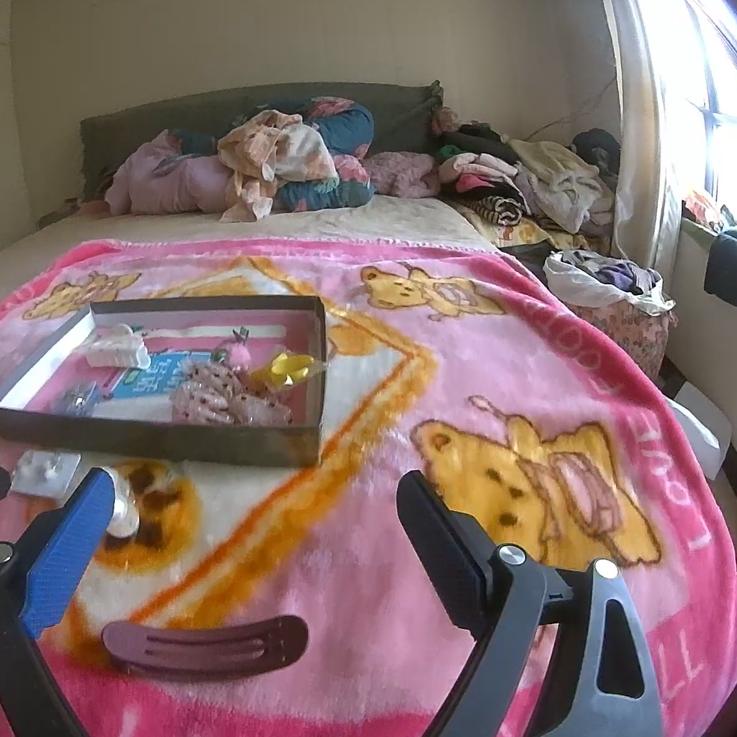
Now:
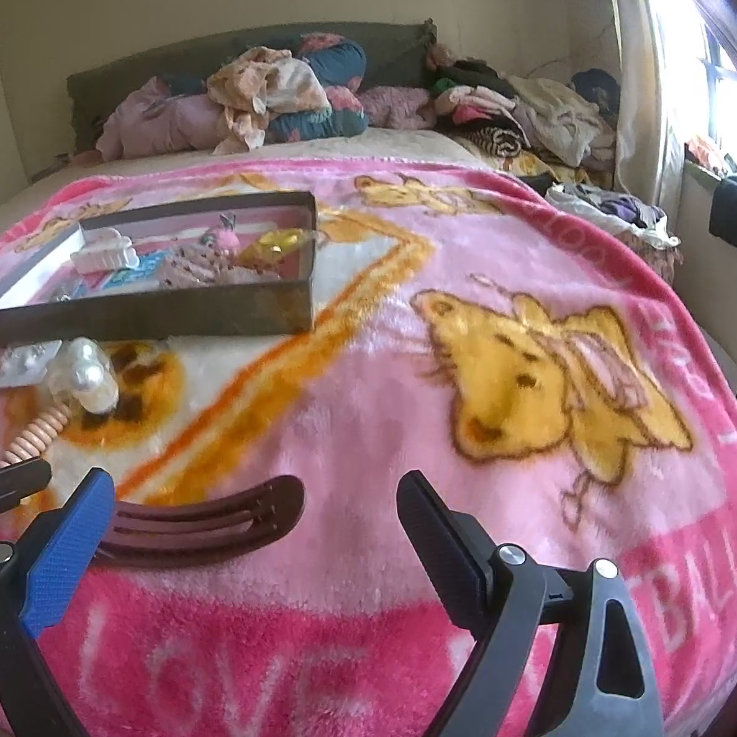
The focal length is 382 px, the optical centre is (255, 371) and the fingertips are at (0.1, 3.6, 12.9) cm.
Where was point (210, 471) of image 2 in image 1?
[226, 600]
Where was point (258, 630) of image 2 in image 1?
[267, 732]
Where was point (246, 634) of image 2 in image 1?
[257, 735]
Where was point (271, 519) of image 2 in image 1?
[280, 651]
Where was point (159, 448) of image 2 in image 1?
[179, 576]
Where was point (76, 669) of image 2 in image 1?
out of view
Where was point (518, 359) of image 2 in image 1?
[504, 496]
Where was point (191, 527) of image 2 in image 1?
[211, 650]
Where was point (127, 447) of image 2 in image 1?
[149, 573]
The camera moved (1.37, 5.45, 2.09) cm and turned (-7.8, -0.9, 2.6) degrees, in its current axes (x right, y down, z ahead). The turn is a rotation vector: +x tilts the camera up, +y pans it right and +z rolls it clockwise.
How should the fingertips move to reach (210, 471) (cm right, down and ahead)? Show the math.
Same point in image 1: (226, 600)
Lens distortion: too large to triangulate
Estimated depth ~ 18.0 cm
Right of the camera = (x - centre x) * depth / focal length = (210 - 255) * 18.0 / 382 = -2.1 cm
Down from the camera = (y - centre y) * depth / focal length = (471 - 371) * 18.0 / 382 = 4.7 cm
Offset = (right, down, depth) - fingertips = (-2.1, 4.7, 18.0) - (0.1, 3.6, 12.9) = (-2.2, 1.1, 5.1) cm
Would closing now pinch that exact spot? no
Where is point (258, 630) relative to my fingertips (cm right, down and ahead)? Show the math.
Same point in image 1: (267, 732)
Lens distortion: too large to triangulate
Estimated depth ~ 11.9 cm
Right of the camera ~ 0.1 cm
Down from the camera ~ 9.7 cm
Offset = (right, down, depth) - fingertips = (0.1, 9.7, 11.9) - (0.1, 3.6, 12.9) = (0.0, 6.1, -1.0) cm
Would closing now pinch that exact spot? no
